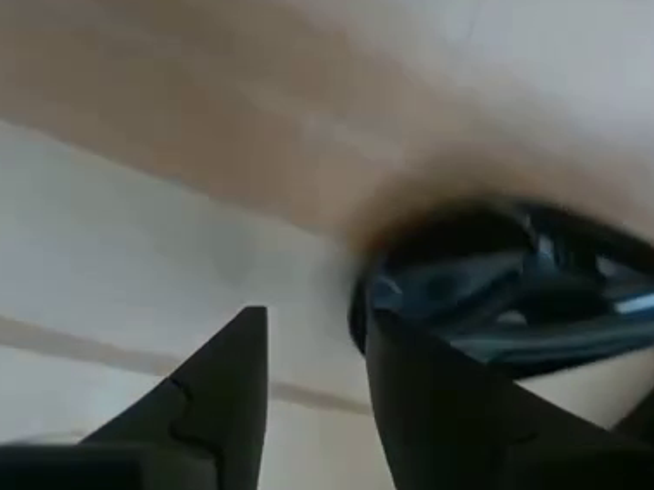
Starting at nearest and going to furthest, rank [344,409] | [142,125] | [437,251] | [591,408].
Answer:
1. [142,125]
2. [437,251]
3. [344,409]
4. [591,408]

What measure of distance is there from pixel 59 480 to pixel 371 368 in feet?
0.24

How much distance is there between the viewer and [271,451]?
0.486 feet

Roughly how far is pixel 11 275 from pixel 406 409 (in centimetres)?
7.3

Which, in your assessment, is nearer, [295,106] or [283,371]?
[295,106]

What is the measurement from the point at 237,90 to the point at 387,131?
1.18 inches

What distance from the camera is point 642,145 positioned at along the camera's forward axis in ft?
0.42

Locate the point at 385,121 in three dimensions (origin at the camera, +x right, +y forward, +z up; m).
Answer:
(0.011, 0.106, 0.023)

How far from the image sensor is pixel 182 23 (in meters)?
0.09

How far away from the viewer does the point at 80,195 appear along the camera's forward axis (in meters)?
0.09

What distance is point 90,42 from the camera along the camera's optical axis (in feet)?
0.27

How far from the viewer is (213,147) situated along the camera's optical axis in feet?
0.32

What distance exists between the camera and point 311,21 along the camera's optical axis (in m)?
0.09

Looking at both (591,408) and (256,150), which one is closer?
(256,150)

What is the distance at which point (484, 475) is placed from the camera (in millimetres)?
64

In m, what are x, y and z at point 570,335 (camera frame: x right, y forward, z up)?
(0.056, 0.137, -0.021)

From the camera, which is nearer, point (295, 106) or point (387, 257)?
point (295, 106)

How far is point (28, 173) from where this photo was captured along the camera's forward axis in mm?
89

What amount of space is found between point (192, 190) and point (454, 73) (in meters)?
0.05

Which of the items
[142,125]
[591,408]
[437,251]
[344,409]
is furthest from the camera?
[591,408]

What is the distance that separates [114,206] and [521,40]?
0.262 ft

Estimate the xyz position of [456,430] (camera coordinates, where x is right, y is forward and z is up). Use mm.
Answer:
(15, 70, -22)
